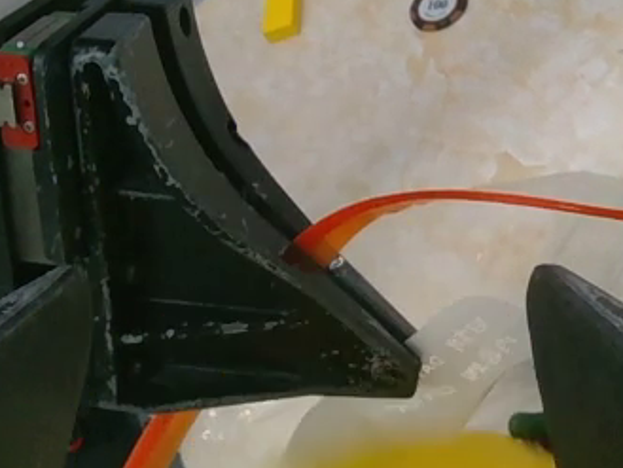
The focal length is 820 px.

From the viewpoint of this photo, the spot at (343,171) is 50.8 cm away.
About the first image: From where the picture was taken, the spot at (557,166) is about 43.9 cm away.
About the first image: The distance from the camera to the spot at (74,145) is 17.1 cm.
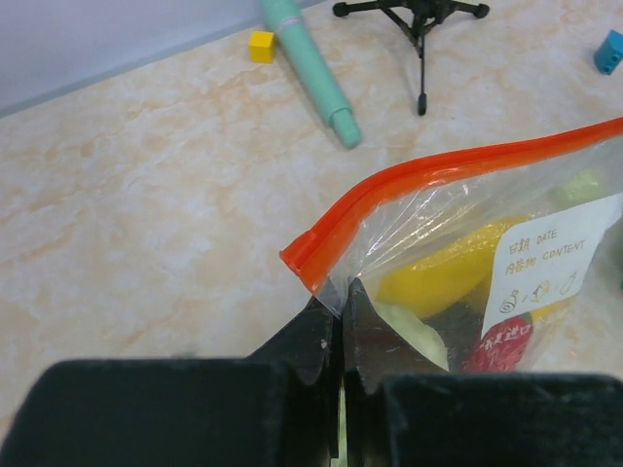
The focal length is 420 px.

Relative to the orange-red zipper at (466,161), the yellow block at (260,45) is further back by 34.2 cm.
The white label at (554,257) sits 19.0 cm from the camera.
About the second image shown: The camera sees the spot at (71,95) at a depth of 50.4 cm.
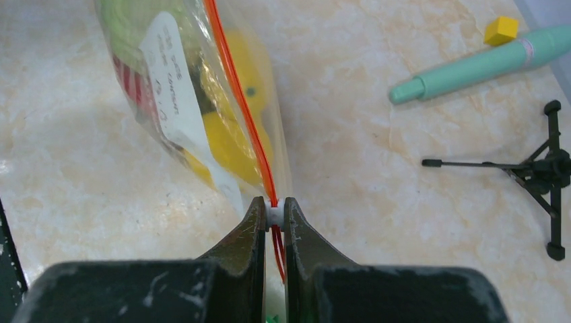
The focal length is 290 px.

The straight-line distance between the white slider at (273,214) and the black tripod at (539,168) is 32.9 cm.
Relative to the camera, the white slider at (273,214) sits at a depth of 11.6 cm.
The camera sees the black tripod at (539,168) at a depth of 30.2 cm.
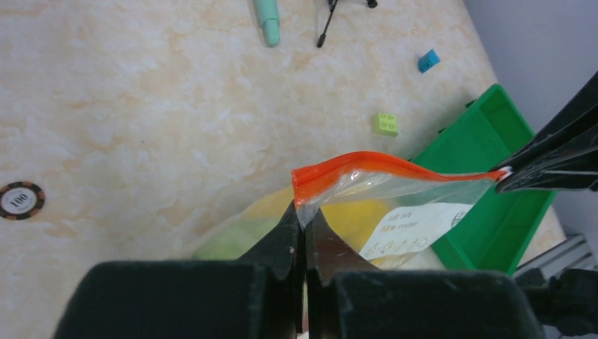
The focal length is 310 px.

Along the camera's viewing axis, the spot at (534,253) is 62.4 cm out.
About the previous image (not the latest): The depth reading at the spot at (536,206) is 36.4 cm.
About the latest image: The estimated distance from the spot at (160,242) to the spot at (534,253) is 70.5 cm.
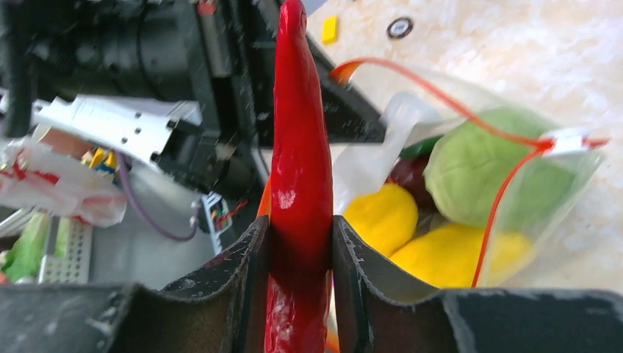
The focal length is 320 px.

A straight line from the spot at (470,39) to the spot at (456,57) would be 3.0 cm long.
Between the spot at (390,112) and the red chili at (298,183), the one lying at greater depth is the spot at (390,112).
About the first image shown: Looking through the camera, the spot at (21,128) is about 16.3 cm away.
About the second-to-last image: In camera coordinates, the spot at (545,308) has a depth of 47.8 cm.
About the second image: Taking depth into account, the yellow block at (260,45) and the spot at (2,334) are 38.7 cm apart.
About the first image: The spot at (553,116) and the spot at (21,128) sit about 35.2 cm from each other.
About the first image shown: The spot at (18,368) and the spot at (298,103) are 45.4 cm apart.
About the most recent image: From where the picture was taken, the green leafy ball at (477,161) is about 22.0 cm away.
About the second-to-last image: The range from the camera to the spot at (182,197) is 37.4 cm.
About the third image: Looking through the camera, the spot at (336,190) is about 35.2 cm away.
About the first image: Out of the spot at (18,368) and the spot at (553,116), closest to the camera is the spot at (18,368).
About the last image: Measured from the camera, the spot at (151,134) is 38.3 cm away.
